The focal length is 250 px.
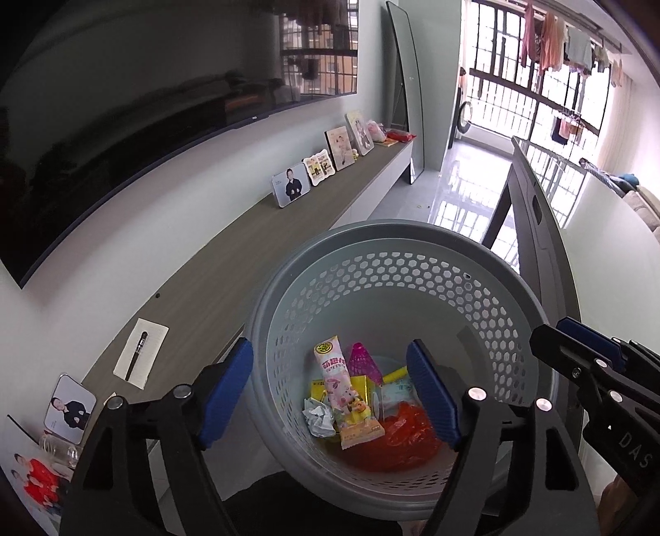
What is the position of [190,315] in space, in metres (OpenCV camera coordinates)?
(-0.348, 0.100, 0.551)

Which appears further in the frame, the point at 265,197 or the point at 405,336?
the point at 265,197

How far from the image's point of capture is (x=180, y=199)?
0.583 meters

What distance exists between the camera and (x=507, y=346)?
0.208 metres

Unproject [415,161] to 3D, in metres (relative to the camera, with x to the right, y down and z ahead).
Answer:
(0.676, -0.910, 1.807)

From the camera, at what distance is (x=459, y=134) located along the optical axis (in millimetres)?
2656

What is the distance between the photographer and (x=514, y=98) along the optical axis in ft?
7.109

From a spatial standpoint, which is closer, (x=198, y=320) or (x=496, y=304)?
(x=496, y=304)

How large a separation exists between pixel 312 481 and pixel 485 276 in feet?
0.792

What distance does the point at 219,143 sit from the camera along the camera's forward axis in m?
0.623

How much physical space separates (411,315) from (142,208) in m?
0.638

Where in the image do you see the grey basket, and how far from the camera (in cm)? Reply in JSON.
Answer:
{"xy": [413, 243], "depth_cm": 26.3}

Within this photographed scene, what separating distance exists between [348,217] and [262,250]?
1.207 feet

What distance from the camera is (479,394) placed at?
0.069m

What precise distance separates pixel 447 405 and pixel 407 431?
0.587 ft

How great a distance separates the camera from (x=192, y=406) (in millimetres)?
63

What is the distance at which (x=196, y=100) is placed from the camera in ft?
1.372

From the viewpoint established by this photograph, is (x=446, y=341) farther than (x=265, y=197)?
No
